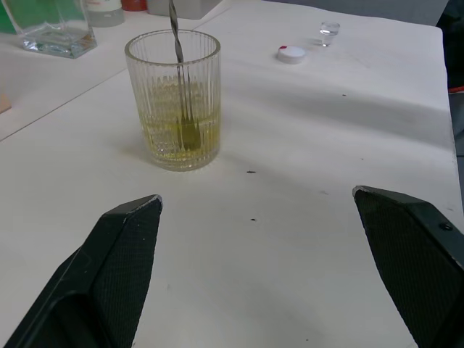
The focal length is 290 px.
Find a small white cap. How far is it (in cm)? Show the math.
Location: (291, 53)
Opposite edges: (277, 54), (304, 54)
Apparent span = 304 − 277 = 27 px
Real span ≈ 3.8 cm
Distance = focal length × real span ÷ apparent span = 290 × 3.8 ÷ 27 = 40.8 cm
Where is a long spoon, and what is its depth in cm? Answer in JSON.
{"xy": [180, 69], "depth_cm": 19.5}
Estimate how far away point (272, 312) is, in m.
0.16
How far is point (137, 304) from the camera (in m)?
0.08
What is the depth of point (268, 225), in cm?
20.4
